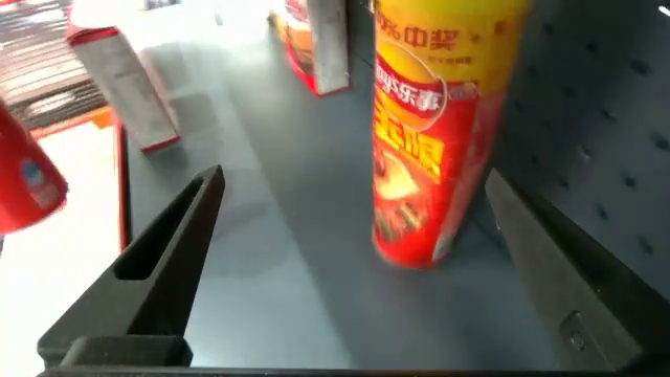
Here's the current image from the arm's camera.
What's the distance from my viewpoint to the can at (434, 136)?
18.5 cm, roughly.
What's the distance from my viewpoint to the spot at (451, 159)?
19.6 cm, roughly.
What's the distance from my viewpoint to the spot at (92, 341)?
6.1 cm, roughly.
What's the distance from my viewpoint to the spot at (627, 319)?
6.6 cm, roughly.
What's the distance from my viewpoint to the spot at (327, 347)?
26.2 cm, roughly.
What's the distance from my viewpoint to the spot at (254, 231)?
33.5 cm, roughly.
